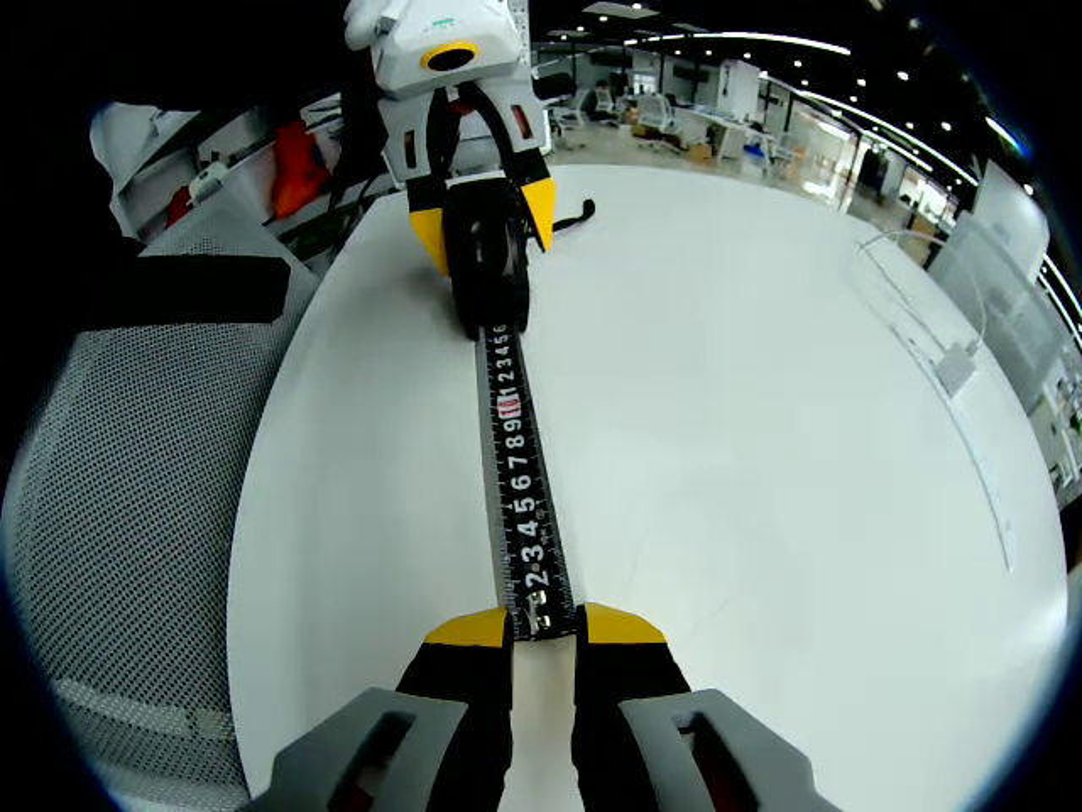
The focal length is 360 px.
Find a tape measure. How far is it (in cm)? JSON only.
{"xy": [538, 601], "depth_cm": 11.7}
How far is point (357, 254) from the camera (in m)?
0.31
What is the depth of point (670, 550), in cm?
13.9
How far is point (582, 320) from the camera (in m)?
0.22
